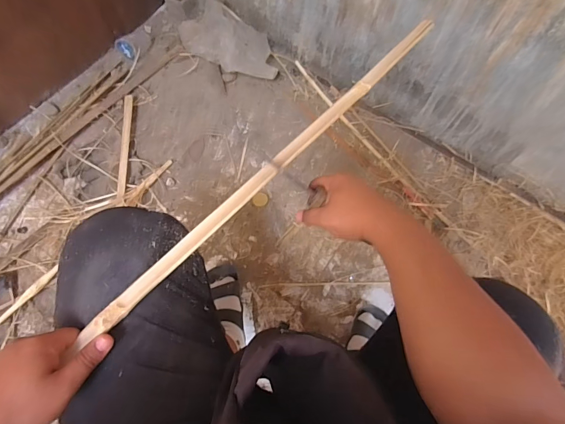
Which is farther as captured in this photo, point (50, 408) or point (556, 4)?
point (556, 4)

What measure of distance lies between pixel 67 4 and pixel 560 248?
1373 mm

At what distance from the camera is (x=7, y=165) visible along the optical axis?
0.891m

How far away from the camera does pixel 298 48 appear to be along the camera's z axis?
1.030m

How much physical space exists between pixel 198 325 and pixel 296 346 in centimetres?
15.2

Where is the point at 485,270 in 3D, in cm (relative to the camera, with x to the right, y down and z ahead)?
(48.1, 14.0, 83.0)

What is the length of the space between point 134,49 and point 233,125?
1.235ft

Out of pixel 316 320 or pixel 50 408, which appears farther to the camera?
pixel 316 320

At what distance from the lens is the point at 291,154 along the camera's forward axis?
1.558ft

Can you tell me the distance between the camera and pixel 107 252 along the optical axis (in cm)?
39.7

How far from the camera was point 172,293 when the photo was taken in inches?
16.27

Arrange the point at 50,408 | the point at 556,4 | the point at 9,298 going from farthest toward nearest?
the point at 9,298 → the point at 556,4 → the point at 50,408

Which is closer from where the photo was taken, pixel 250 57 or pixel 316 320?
pixel 316 320

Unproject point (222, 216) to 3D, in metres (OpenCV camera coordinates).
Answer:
(-0.075, 0.006, 0.434)

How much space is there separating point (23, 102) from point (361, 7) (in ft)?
2.975

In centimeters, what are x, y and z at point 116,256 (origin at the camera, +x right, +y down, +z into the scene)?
(-19.1, 5.1, 39.8)

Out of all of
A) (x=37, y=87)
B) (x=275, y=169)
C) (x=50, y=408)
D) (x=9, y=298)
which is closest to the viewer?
(x=50, y=408)

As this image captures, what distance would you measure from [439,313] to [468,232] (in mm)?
602

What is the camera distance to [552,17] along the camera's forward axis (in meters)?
0.625

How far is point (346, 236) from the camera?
0.415 metres

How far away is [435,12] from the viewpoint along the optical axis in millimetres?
732

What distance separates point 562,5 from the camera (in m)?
0.604

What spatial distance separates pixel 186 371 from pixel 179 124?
74.5 centimetres
